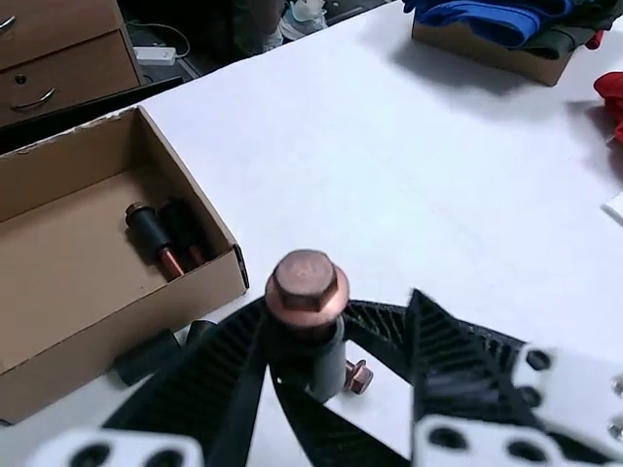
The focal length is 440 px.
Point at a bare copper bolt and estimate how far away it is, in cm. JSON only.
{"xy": [360, 375], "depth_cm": 24.3}
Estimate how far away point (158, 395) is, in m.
0.089
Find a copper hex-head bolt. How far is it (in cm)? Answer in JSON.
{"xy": [306, 286], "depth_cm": 11.0}
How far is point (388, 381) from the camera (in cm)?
25.4
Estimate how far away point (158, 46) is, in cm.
171.7
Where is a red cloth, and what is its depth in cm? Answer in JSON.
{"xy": [608, 85], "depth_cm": 36.9}
